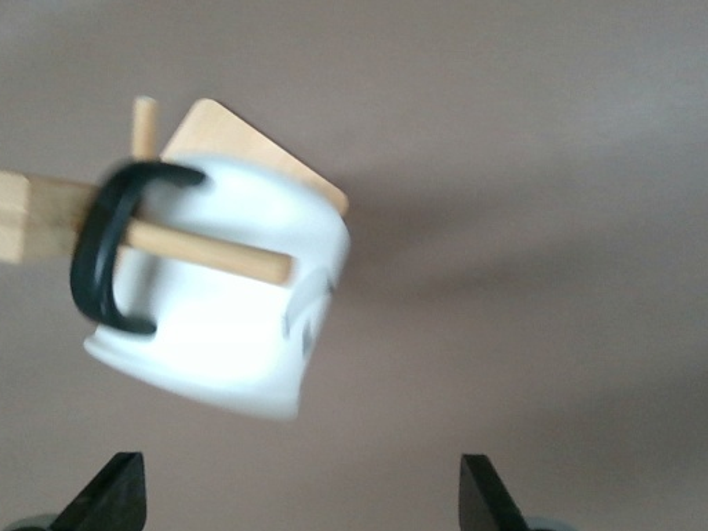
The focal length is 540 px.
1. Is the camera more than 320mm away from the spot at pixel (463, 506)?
no
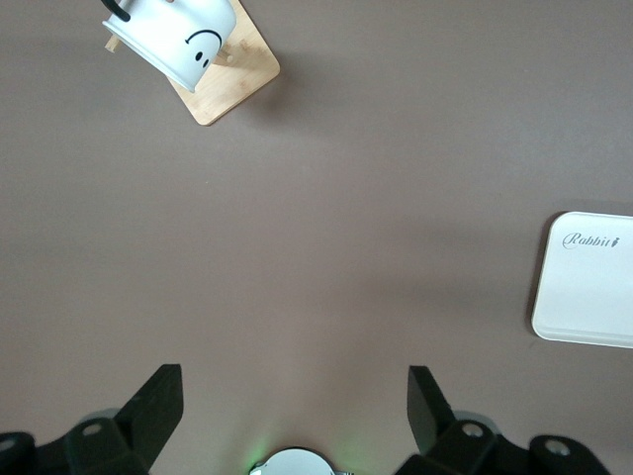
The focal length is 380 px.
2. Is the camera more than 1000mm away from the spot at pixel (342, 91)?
no
